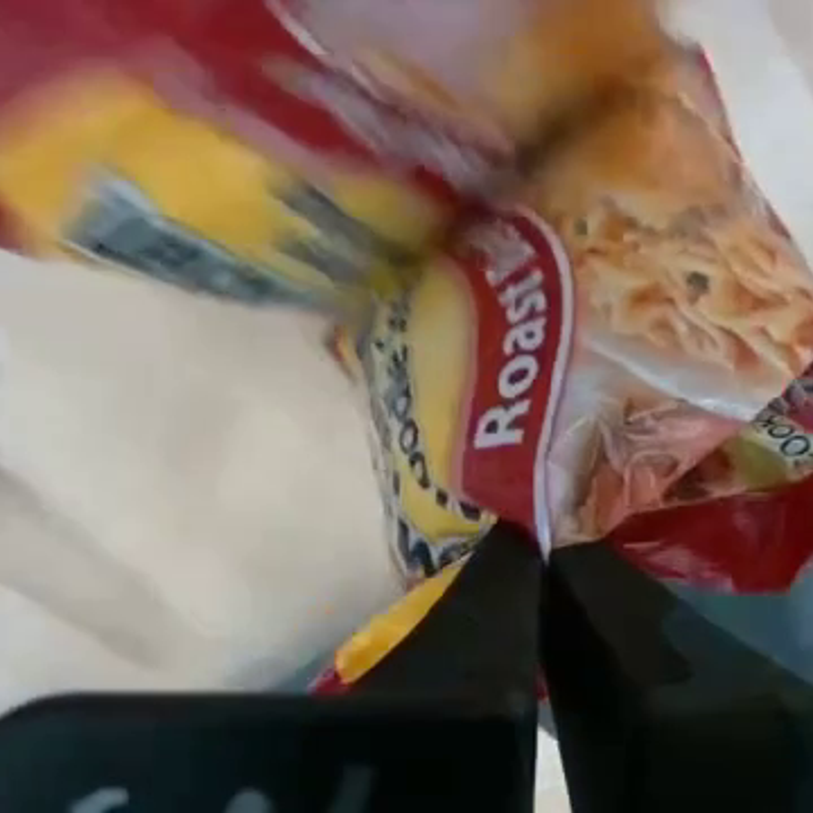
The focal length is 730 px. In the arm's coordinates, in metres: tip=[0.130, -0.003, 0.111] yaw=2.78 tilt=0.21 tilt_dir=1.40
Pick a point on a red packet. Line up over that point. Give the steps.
Red packet: at (626, 339)
Going straight down, the gripper lands at: (492, 243)
Gap right in the image ≈ 0.015 m
Gap up in the image ≈ 0.022 m, after correcting for the viewing angle (in raw pixels, the point is below the landing spot)
Image right, in the arm's axes = (cos(yaw), sin(yaw)) = (cos(2.78), sin(2.78)) = (-0.935, 0.354)
Image up, in the arm's axes = (-sin(yaw), cos(yaw)) = (-0.354, -0.935)
Move = gap right * image right + gap up * image up = 0.015 * (-0.935, 0.354) + 0.022 * (-0.354, -0.935) = (-0.022, -0.015) m
New position = tip + move = (0.130, -0.003) + (-0.022, -0.015) = (0.108, -0.018) m
Distance to move = sqrt((-0.022)^2 + (-0.015)^2) = 0.027 m
Lined up to begin with (within 0.02 m)? 0.027 >= 0.02, so no
